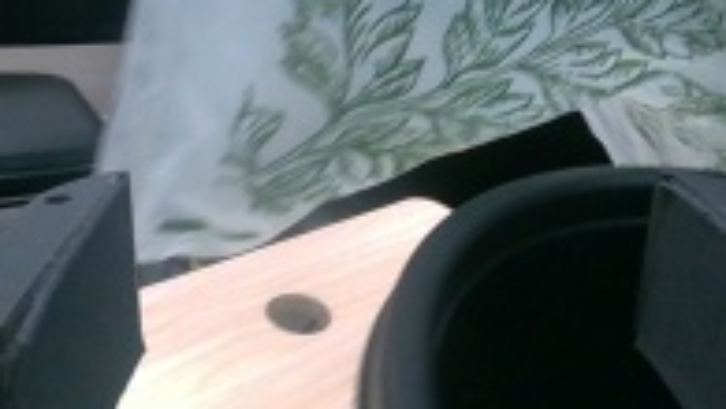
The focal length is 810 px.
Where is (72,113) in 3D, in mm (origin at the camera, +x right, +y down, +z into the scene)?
(-512, -161, 1384)

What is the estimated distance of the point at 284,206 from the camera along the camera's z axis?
0.811ft

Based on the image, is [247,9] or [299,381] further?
[299,381]

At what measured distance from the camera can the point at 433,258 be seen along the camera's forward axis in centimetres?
19.3

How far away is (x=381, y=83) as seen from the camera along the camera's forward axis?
226 mm

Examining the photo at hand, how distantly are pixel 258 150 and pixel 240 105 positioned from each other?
0.61 inches

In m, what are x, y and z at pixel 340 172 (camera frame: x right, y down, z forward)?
(-0.007, -0.010, 0.246)

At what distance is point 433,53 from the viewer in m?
0.224

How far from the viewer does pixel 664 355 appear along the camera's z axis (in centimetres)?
9.7

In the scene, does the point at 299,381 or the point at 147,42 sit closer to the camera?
the point at 147,42

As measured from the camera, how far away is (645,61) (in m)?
0.245

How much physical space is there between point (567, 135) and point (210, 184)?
1287mm

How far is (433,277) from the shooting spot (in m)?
0.186

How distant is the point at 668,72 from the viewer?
0.249m

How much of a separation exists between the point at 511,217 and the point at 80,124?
1258 millimetres

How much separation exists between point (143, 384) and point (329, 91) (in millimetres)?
350

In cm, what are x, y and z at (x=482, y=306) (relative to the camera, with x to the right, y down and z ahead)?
(3.1, 2.7, 21.6)

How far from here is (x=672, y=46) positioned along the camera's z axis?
24.3 cm

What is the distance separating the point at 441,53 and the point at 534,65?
0.099 feet

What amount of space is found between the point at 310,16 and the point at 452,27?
0.128 ft
